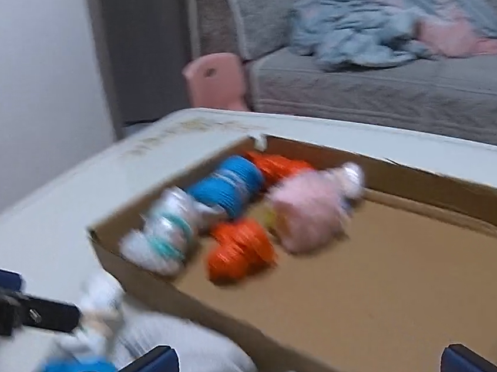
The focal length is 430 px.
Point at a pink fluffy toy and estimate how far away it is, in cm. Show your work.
Position in the image: (311, 202)
Opposite edges: (311, 171), (326, 243)
Apparent span = sqrt((326 - 311)^2 + (243 - 171)^2) = 74 px
Actual span: about 6.1 cm
Distance = focal length * actual span / apparent span = 430 * 6.1 / 74 = 35.4 cm
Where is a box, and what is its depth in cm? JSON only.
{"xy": [435, 263], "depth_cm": 33.2}
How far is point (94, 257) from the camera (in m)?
0.38
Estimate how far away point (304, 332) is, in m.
0.28
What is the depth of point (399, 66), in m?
1.20
